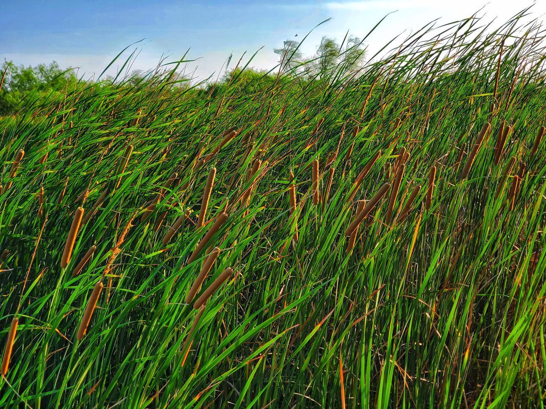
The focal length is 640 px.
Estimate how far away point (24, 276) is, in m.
2.455
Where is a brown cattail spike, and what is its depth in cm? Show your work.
Position in the image: (206, 197)
Endpoints: (198, 228), (213, 167)
Size in pixels = sqrt((213 - 198)^2 + (228 - 167)^2) = 63 px
Actual size ≈ 19.0 cm
Depth = focal length * actual size / size in pixels = 640 * 19.0 / 63 = 193.0 cm
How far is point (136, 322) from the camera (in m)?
2.197
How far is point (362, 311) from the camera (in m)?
2.145
